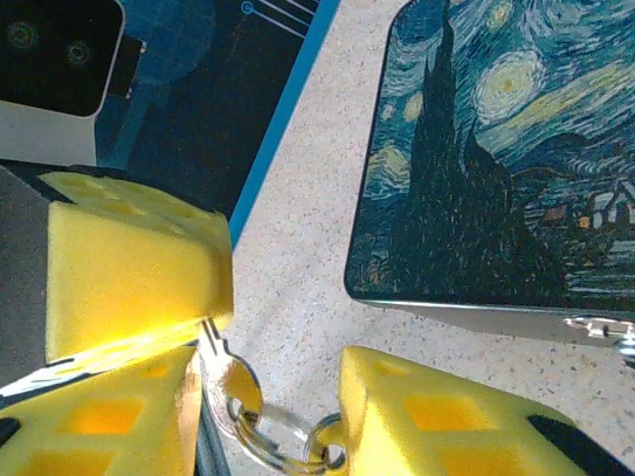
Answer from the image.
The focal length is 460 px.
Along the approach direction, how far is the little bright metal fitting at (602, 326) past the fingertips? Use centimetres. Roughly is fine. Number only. 3
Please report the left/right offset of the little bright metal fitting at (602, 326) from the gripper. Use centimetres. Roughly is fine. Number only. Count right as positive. +10
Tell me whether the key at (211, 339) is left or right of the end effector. left
